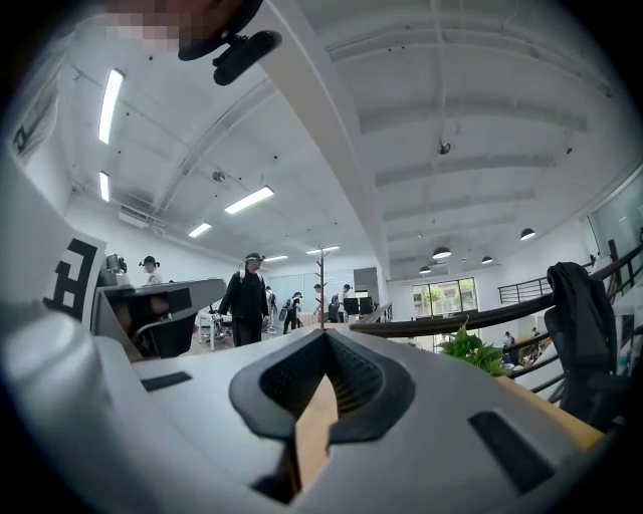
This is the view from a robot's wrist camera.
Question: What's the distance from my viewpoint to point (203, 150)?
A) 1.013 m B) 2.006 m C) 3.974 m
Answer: B

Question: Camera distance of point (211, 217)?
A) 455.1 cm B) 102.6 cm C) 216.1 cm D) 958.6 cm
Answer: A

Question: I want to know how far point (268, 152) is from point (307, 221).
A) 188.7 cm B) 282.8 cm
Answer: B

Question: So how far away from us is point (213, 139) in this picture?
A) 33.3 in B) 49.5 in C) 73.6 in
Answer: C

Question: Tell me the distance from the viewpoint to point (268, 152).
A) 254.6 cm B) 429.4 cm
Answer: A

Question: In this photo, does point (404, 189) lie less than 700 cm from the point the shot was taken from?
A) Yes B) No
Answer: A

